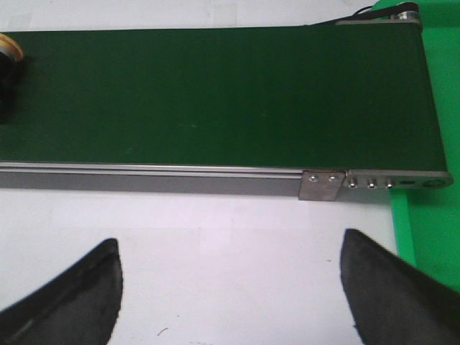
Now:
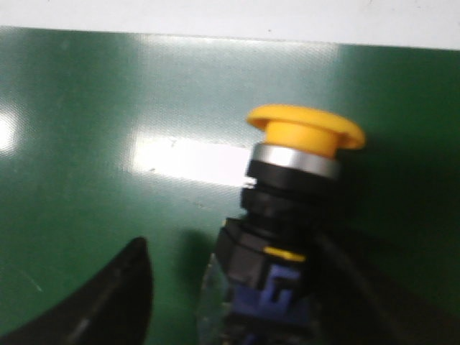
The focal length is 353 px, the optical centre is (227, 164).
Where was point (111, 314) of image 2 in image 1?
on the gripper
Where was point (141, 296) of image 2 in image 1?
on the gripper
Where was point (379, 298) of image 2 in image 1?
on the gripper
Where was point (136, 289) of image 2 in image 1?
on the gripper
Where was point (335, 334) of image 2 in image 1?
on the gripper
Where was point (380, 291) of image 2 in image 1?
on the gripper
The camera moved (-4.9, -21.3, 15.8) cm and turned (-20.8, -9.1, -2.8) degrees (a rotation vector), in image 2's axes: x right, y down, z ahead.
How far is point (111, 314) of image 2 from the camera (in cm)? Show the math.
Same point in image 1: it moves with the camera, so can't triangulate
Estimated depth ≈ 7.9 cm
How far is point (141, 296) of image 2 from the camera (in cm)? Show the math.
Same point in image 1: it moves with the camera, so can't triangulate
Estimated depth ≈ 10.1 cm
